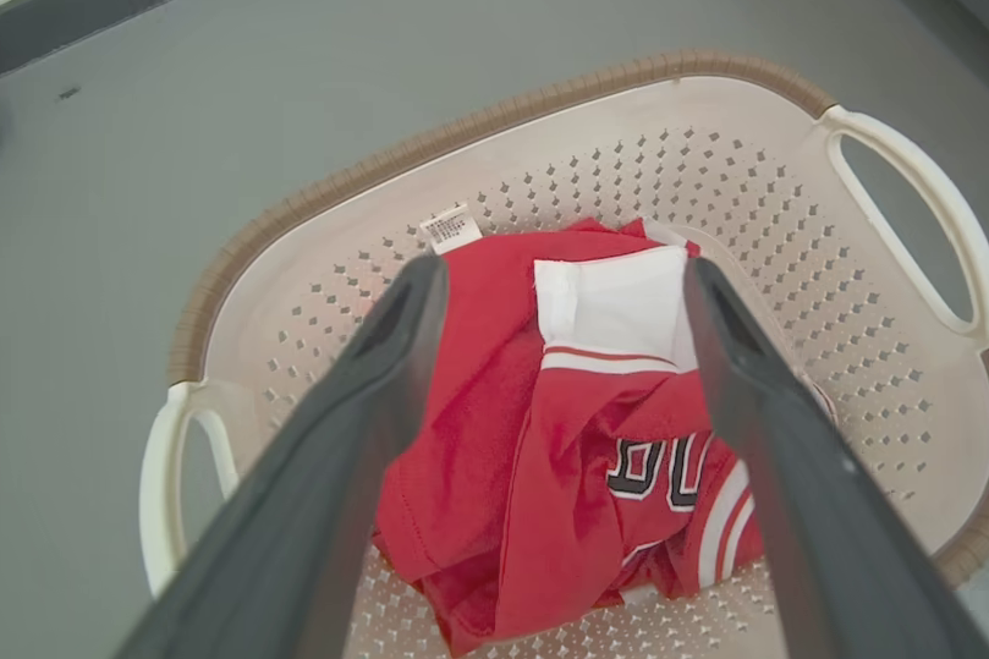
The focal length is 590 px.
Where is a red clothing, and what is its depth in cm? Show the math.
Pixel: (566, 489)
Opposite edges: (488, 238), (588, 608)
Size in the image = √((588 − 488)² + (608 − 238)²) = 383 px
Real size ≈ 17.5 cm
Depth = focal length × real size / size in the image = 590 × 17.5 / 383 = 27.0 cm
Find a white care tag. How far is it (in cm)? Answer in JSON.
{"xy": [452, 230], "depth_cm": 29.8}
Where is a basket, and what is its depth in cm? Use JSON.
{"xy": [686, 138], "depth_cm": 30.1}
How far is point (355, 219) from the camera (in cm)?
25.3
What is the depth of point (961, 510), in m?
0.207
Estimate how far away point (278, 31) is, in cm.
43.9
